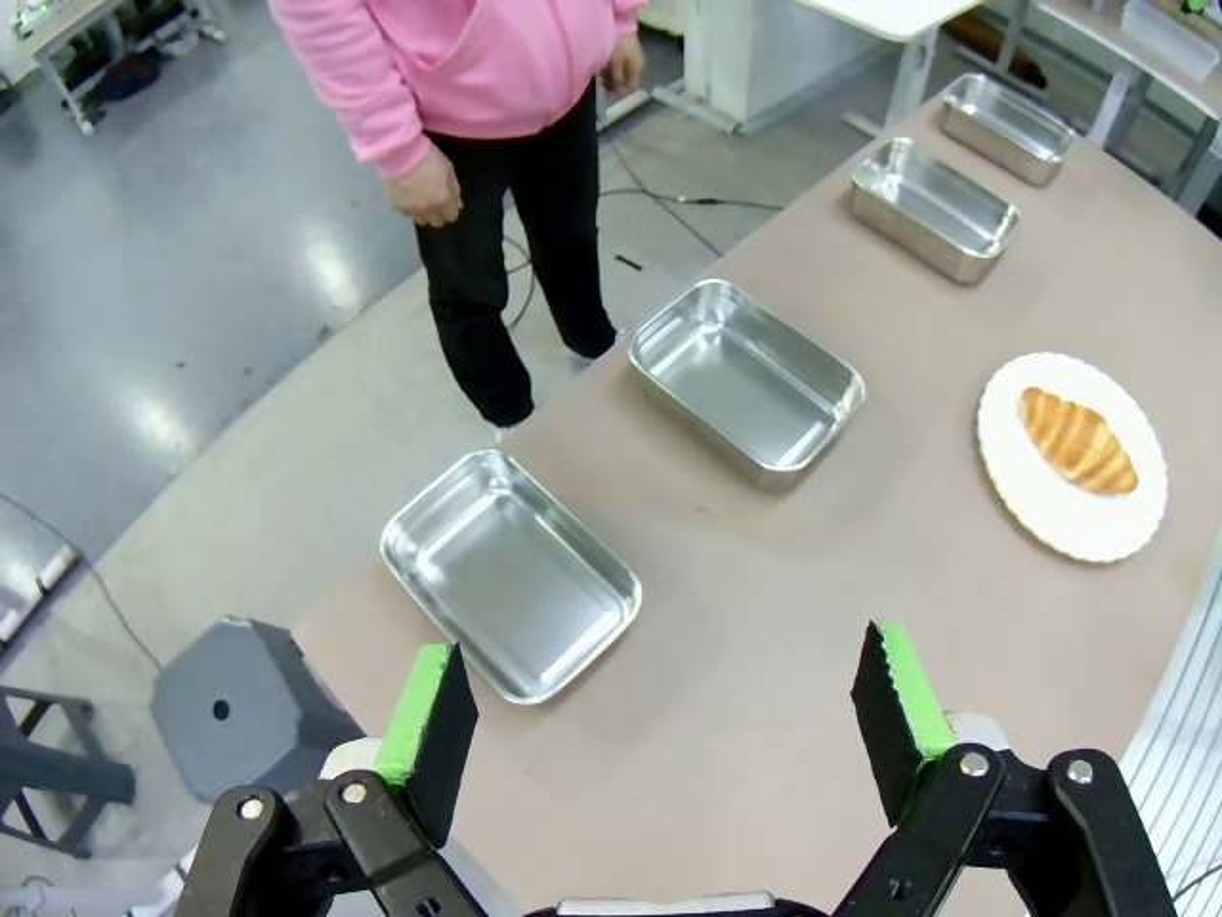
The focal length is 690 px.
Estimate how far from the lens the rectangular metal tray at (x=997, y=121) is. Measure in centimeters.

79.1 centimeters.

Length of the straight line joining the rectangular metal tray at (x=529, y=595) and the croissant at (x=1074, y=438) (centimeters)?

50.7 centimeters.

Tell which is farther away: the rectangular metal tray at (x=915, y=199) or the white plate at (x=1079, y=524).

The rectangular metal tray.

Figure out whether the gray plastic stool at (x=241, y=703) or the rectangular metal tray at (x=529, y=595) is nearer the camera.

The rectangular metal tray.

